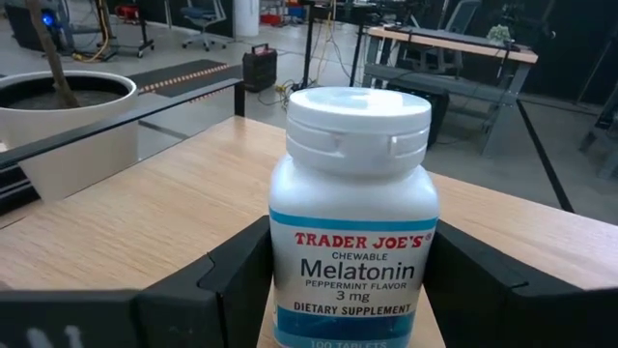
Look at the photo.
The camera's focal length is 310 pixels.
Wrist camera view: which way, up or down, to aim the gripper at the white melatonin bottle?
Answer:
Up
